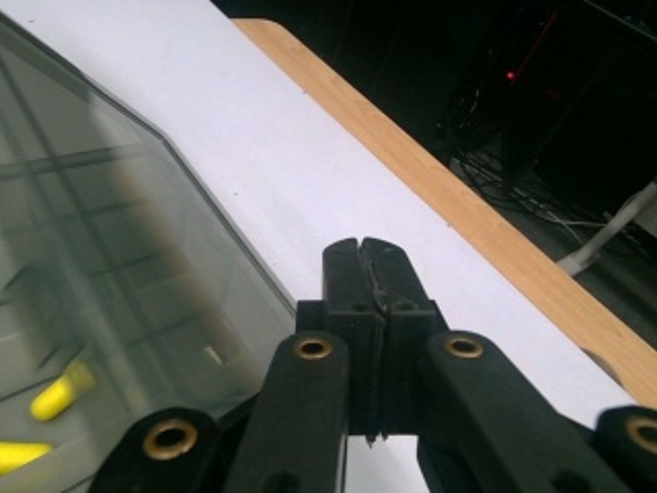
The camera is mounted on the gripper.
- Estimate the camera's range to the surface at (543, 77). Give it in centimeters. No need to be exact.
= 174
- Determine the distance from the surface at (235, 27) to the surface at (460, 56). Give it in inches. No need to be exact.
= 42
